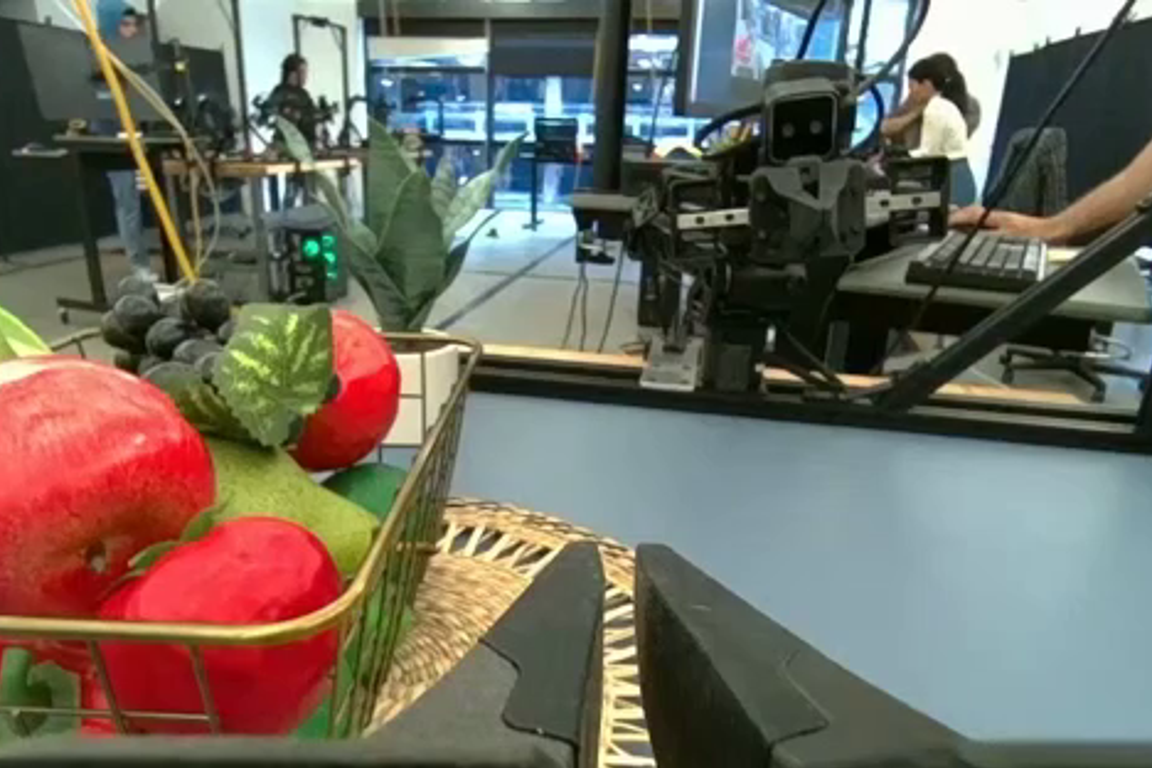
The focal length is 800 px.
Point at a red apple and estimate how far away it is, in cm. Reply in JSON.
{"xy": [345, 429], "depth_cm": 38.2}
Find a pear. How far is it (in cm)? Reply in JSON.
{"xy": [269, 488], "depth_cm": 29.2}
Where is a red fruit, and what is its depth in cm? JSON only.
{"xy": [55, 459], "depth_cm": 21.0}
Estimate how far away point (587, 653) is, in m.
0.074
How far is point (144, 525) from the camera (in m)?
0.229
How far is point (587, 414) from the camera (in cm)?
70.9
